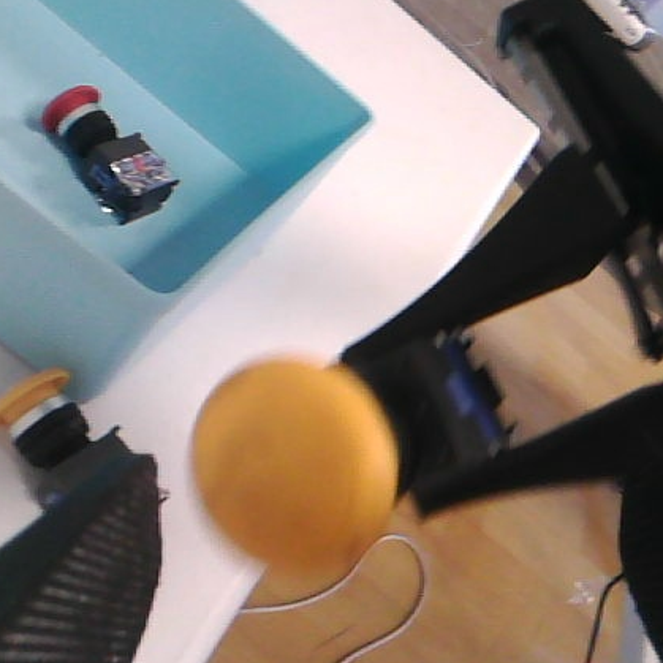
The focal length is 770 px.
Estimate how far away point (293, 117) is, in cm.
52.3
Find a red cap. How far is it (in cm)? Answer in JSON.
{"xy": [83, 95], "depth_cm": 45.9}
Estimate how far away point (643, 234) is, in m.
0.178
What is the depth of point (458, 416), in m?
0.166
